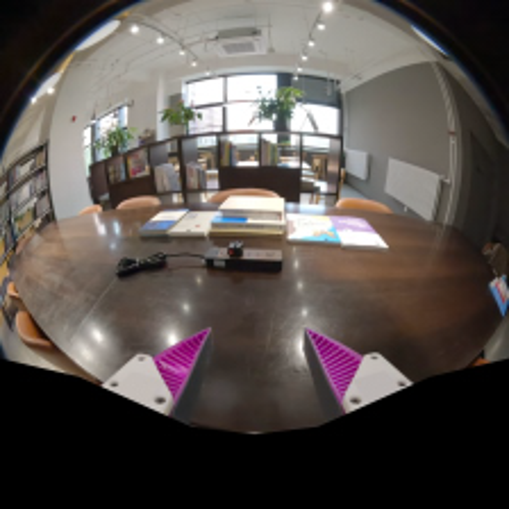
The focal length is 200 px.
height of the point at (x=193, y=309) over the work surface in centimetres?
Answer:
0 cm
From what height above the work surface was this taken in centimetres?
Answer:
33 cm
